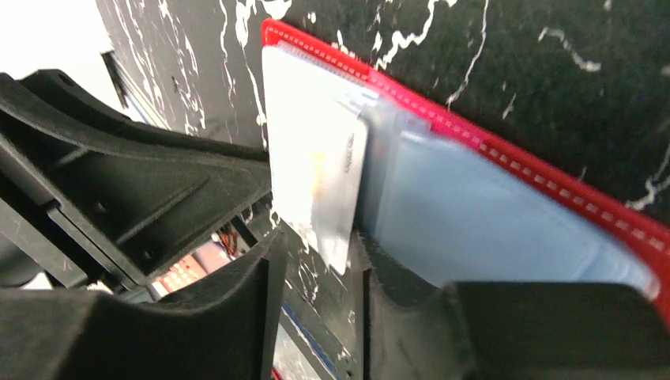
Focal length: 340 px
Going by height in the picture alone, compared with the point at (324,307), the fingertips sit higher.
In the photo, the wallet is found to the right of the gripper.
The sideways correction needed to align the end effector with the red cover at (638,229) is 70 millimeters right.
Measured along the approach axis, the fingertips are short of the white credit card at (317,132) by 18 millimeters.
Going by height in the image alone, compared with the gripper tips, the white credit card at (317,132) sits higher.
